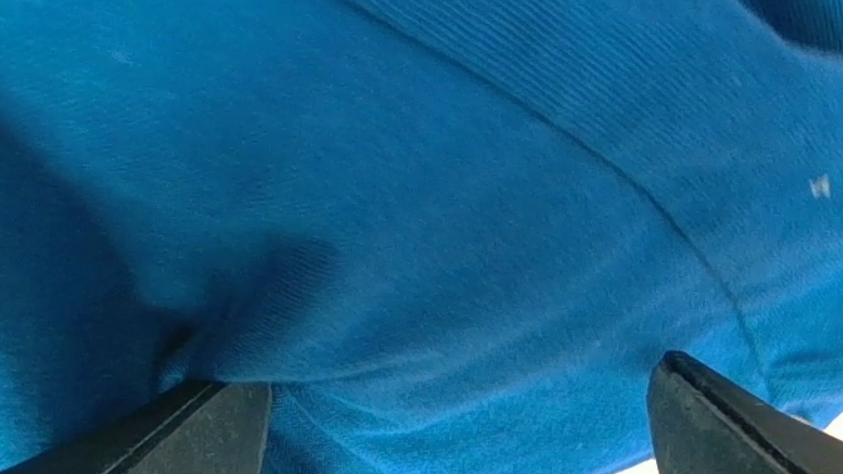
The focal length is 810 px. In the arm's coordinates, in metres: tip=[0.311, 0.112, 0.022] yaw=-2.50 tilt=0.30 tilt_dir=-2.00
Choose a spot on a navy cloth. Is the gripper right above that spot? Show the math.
Navy cloth: pixel (387, 115)
Spot straight below the gripper: (454, 364)
Gap right in the image: about -0.007 m
Gap up in the image: about 0.050 m
Image right, in the arm's axes = (cos(yaw), sin(yaw)) = (cos(-2.50), sin(-2.50)) = (-0.801, -0.598)
Image up, in the arm's axes = (-sin(yaw), cos(yaw)) = (0.598, -0.801)
Move = gap right * image right + gap up * image up = -0.007 * (-0.801, -0.598) + 0.050 * (0.598, -0.801) = (0.036, -0.036) m
Goal = tip + move = (0.311, 0.112) + (0.036, -0.036) = (0.347, 0.076) m
Length of the move = sqrt(0.036^2 + (-0.036)^2) = 0.051 m
Lined up (within 0.02 m)? 0.051 >= 0.02, so no
